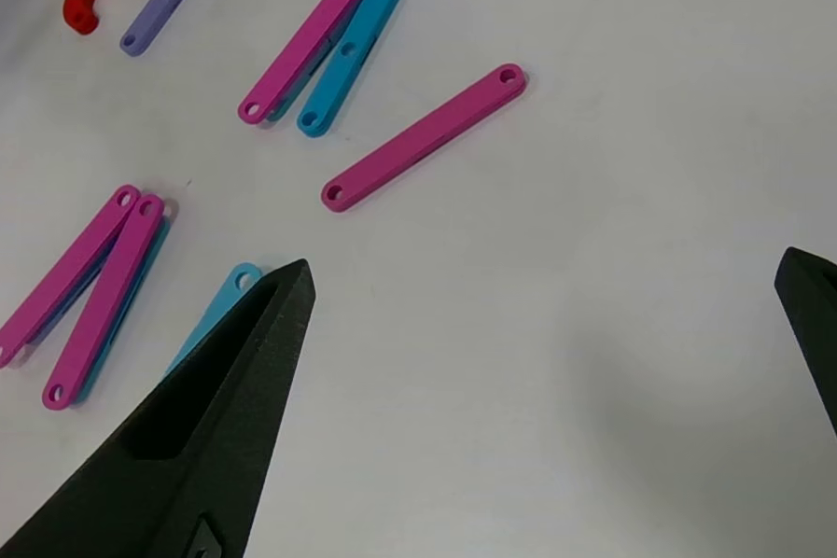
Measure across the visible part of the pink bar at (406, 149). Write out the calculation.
Real span ≈ 12.8 cm
Opposite edges: (325, 203), (522, 72)
Apparent span = √((522 - 325)² + (203 - 72)²) = 237 px
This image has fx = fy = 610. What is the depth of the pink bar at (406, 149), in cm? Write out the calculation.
Distance from the camera = focal length × real span / apparent span = 610 × 12.8 / 237 = 32.9 cm
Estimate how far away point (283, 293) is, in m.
0.112
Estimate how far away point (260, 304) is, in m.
0.109
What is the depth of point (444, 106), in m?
0.327
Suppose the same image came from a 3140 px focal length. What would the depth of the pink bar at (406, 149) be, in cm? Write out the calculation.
Distance from the camera = focal length × real span / apparent span = 3140 × 12.8 / 237 = 169.6 cm
